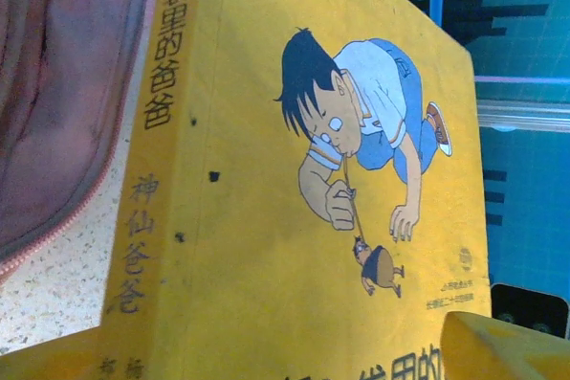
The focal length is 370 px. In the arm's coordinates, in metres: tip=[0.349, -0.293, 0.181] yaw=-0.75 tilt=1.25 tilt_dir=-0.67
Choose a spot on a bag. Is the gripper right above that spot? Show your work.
Bag: pixel (57, 108)
Spot straight below the gripper: (311, 331)
Offset right in the picture ≈ 0.036 m (measured in the arm's xy plane; from this camera angle, the point appears left of the landing spot)
Offset up in the picture ≈ 0.044 m
Picture right, in the arm's axes = (cos(yaw), sin(yaw)) = (cos(-0.75), sin(-0.75)) = (0.732, -0.682)
Picture up, in the arm's axes = (-sin(yaw), cos(yaw)) = (0.682, 0.732)
Move = offset right · picture right + offset up · picture up = 0.036 · (0.732, -0.682) + 0.044 · (0.682, 0.732) = (0.056, 0.008) m
Target = tip + move = (0.349, -0.293) + (0.056, 0.008) = (0.405, -0.285) m
Length of the move = √(0.056² + 0.008²) = 0.057 m
Lined up (within 0.02 m)? 0.057 ≥ 0.02, so no
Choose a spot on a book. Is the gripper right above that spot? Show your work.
Book: pixel (268, 253)
Spot straight below the gripper: (311, 331)
Offset right in the picture ≈ -0.009 m
Offset up in the picture ≈ 0.027 m
Picture right, in the arm's axes = (cos(yaw), sin(yaw)) = (cos(-0.75), sin(-0.75)) = (0.732, -0.682)
Picture up, in the arm's axes = (-sin(yaw), cos(yaw)) = (0.682, 0.732)
Move = offset right · picture right + offset up · picture up = -0.009 · (0.732, -0.682) + 0.027 · (0.682, 0.732) = (0.012, 0.026) m
Target = tip + move = (0.349, -0.293) + (0.012, 0.026) = (0.361, -0.267) m
Length of the move = √(0.012² + 0.026²) = 0.029 m
Lined up (within 0.02 m)? 0.029 ≥ 0.02, so no
